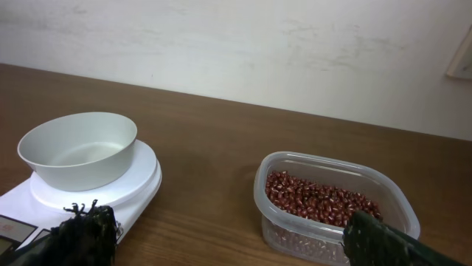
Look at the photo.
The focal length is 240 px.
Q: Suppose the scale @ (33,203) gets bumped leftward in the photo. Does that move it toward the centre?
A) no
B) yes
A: A
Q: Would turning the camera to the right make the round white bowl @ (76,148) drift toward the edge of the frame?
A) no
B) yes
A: B
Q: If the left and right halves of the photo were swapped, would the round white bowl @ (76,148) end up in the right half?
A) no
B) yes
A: B
